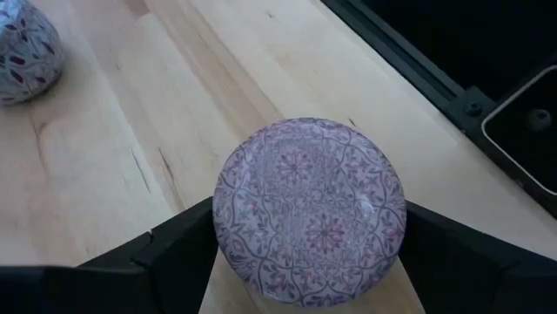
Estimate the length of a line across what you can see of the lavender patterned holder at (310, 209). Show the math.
True size ~ 5.8 cm
Opposite edges: (213, 212), (406, 212)
Size in the image = 406 - 213 = 193 px
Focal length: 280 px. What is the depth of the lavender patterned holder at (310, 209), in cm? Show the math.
Distance from the camera = focal length * true size / size in the image = 280 * 5.8 / 193 = 8.4 cm
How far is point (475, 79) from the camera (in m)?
0.150
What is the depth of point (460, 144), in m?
0.135
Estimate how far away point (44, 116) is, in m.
0.149
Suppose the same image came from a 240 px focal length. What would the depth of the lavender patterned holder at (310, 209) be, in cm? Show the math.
Distance from the camera = focal length * true size / size in the image = 240 * 5.8 / 193 = 7.2 cm
